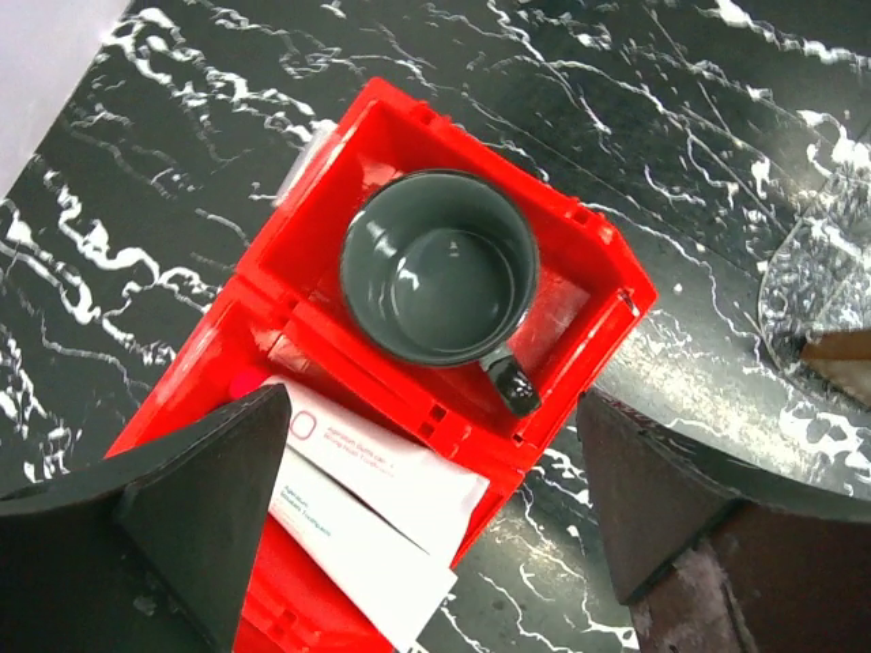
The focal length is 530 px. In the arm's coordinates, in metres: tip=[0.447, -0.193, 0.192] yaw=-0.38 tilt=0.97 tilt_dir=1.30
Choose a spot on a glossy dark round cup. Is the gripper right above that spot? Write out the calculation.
Glossy dark round cup: pixel (440, 255)
Spot straight below the gripper: (473, 390)
Error right in the picture ≈ -0.016 m
Error up in the picture ≈ 0.074 m
Picture right, in the arm's axes = (cos(yaw), sin(yaw)) = (cos(-0.38), sin(-0.38)) = (0.929, -0.371)
Picture up, in the arm's axes = (-sin(yaw), cos(yaw)) = (0.371, 0.929)
Move = error right · picture right + error up · picture up = -0.016 · (0.929, -0.371) + 0.074 · (0.371, 0.929) = (0.013, 0.075) m
Goal = tip + move = (0.447, -0.193) + (0.013, 0.075) = (0.460, -0.118) m
Length of the move = √(0.013² + 0.075²) = 0.076 m
Lined up (within 0.02 m)? 0.076 ≥ 0.02, so no
